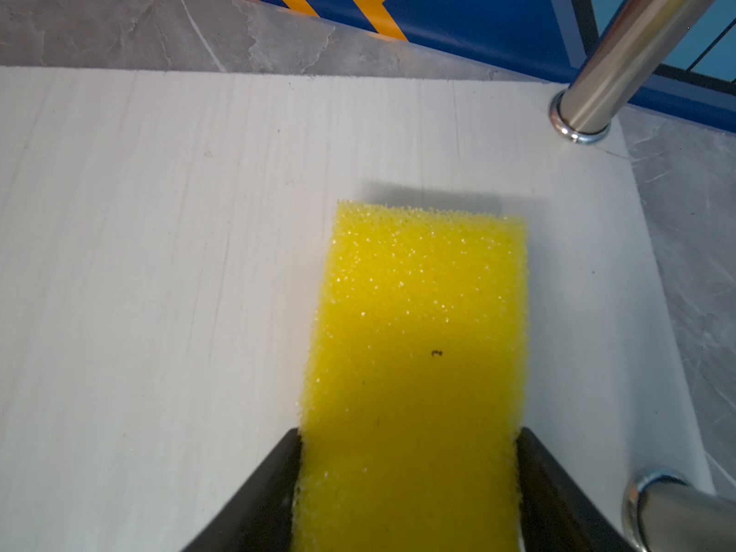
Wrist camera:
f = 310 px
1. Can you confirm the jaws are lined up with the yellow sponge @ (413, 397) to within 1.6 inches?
yep
